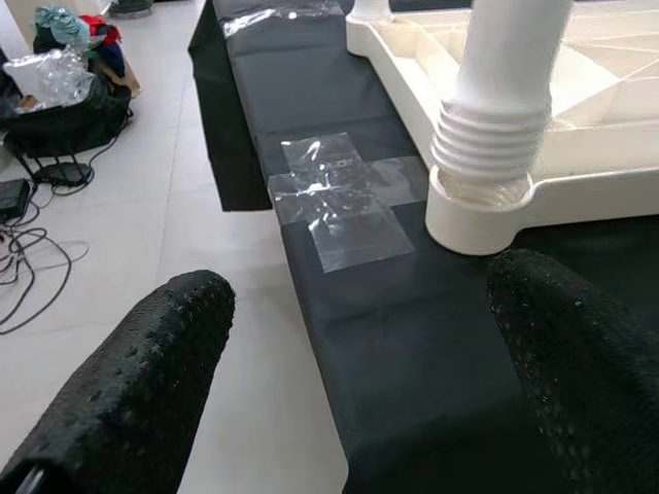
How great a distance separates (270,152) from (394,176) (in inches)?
4.18

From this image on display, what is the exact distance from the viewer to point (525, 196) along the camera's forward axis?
0.750ft

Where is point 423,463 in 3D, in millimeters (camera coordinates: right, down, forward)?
(38, 90, 173)

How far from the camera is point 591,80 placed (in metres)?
0.367

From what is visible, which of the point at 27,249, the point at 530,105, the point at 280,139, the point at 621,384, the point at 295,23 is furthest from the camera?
the point at 27,249

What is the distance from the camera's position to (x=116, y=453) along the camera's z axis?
56 millimetres

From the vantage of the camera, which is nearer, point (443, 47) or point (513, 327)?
point (513, 327)

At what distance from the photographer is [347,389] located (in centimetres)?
19.1

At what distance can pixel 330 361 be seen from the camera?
8.06 inches

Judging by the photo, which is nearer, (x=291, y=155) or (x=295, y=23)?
(x=291, y=155)

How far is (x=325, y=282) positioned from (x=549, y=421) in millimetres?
163

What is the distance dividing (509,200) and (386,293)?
0.085m

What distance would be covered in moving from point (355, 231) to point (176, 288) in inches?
7.24

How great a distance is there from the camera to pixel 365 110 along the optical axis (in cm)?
38.0

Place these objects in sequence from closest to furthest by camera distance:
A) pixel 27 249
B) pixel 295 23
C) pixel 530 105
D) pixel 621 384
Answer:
1. pixel 621 384
2. pixel 530 105
3. pixel 295 23
4. pixel 27 249

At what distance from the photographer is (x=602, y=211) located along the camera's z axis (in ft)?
0.791

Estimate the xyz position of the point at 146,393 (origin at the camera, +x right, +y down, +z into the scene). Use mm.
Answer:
(-28, 22, 62)

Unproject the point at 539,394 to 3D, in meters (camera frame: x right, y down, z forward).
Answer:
(0.040, 0.029, 0.081)

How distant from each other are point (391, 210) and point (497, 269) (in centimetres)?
18.0

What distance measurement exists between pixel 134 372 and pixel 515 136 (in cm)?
19.6

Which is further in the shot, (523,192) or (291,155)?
(291,155)

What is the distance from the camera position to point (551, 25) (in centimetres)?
17.5

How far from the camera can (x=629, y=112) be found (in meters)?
0.319
